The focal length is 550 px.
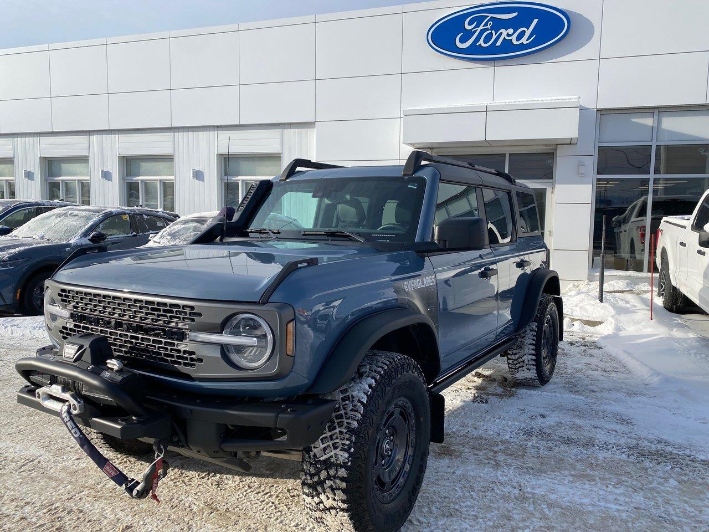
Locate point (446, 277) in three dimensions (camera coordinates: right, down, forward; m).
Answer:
(0.60, 0.07, 3.55)

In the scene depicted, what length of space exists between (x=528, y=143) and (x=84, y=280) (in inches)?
436

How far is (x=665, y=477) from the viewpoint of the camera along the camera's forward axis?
11.5 ft

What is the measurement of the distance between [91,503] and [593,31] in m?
12.9

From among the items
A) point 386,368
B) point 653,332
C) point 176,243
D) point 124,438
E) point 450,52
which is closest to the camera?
point 124,438

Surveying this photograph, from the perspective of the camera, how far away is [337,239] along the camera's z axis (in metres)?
3.62

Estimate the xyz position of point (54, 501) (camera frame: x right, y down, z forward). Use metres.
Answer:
(-1.71, 1.34, 3.12)

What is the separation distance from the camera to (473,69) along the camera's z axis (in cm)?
1295

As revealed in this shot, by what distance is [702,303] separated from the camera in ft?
21.9

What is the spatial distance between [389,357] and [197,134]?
567 inches

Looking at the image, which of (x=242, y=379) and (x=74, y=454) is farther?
(x=74, y=454)

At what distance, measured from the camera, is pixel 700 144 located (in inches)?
464

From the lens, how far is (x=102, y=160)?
1700cm

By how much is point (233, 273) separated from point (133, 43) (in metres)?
16.0

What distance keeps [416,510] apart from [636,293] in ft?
31.0

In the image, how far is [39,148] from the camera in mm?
17812

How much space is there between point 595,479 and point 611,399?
177cm

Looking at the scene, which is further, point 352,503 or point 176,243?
point 176,243

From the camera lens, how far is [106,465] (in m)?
2.38

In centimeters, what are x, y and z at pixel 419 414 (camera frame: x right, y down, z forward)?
(35, 81, 299)

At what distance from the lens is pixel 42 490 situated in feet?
10.6

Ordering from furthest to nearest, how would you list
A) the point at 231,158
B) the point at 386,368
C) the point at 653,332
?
1. the point at 231,158
2. the point at 653,332
3. the point at 386,368

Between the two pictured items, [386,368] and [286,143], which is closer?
[386,368]
